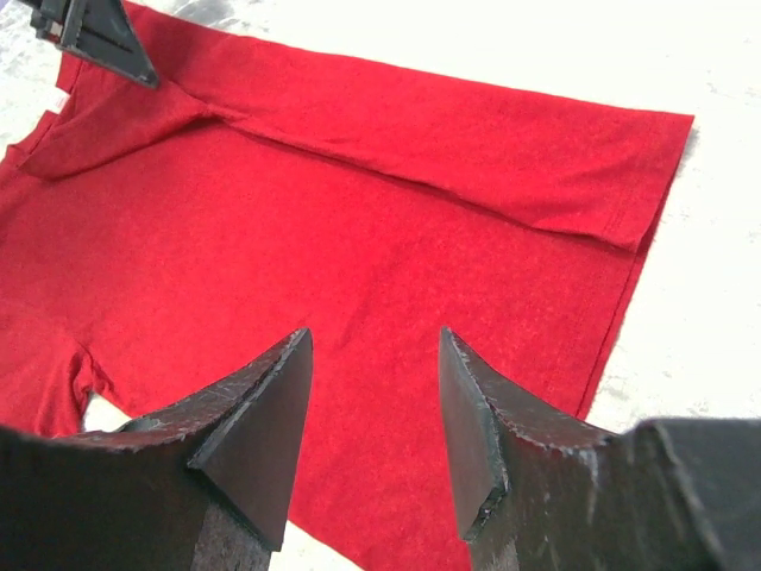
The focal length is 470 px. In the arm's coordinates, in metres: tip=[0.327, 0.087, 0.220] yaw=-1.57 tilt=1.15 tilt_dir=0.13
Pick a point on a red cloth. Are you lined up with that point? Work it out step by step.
Red cloth: pixel (369, 202)
Spot straight below the gripper: (460, 380)
Error right in the image ≈ -0.071 m
Error up in the image ≈ 0.146 m
Image right, in the arm's axes = (cos(yaw), sin(yaw)) = (cos(-1.57), sin(-1.57)) = (0.001, -1.000)
Image up, in the arm's axes = (-sin(yaw), cos(yaw)) = (1.000, 0.001)
Move = error right × image right + error up × image up = -0.071 × (0.001, -1.000) + 0.146 × (1.000, 0.001) = (0.146, 0.071) m
New position = tip + move = (0.327, 0.087) + (0.146, 0.071) = (0.473, 0.158) m
Length of the move = √(0.146² + 0.071²) = 0.162 m
Lined up (within 0.02 m)? 0.162 ≥ 0.02, so no
